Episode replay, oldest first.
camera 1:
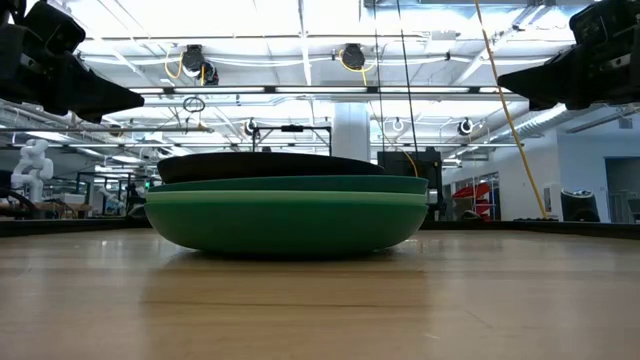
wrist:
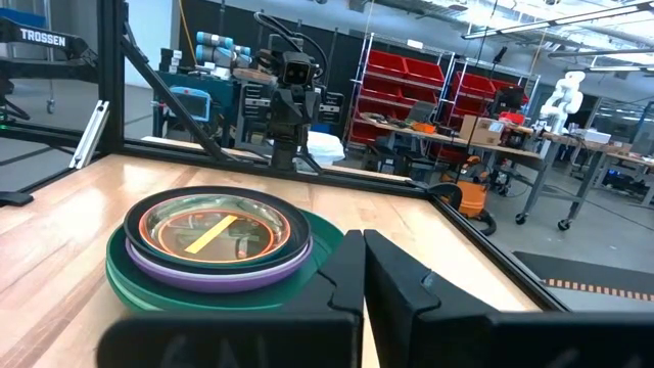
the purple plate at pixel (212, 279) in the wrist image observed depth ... 27 cm
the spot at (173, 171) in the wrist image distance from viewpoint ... 64 cm
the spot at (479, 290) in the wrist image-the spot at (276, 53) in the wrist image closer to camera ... the spot at (479, 290) in the wrist image
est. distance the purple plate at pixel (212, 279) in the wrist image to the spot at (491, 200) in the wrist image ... 418 cm
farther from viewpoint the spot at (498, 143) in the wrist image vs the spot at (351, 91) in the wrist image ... the spot at (351, 91) in the wrist image
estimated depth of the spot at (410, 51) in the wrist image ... 373 cm
